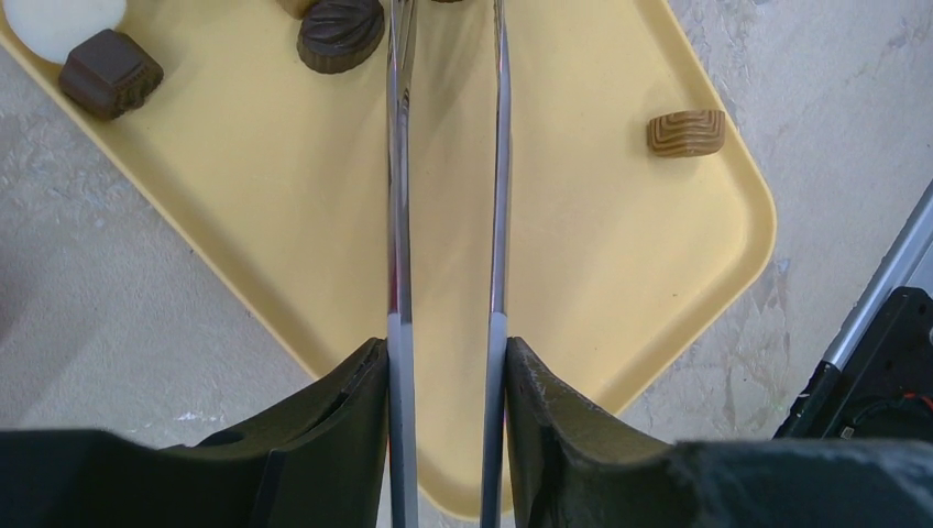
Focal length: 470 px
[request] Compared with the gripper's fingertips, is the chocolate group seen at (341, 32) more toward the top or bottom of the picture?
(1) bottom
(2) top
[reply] 2
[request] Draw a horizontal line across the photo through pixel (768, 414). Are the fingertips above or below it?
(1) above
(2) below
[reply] 1
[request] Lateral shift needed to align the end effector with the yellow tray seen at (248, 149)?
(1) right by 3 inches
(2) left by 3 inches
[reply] 2
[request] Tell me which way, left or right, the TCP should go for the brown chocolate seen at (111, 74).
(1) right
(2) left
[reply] 2
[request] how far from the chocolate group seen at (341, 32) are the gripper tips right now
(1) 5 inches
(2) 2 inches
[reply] 1
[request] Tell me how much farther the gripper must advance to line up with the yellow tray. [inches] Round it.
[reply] 3 inches
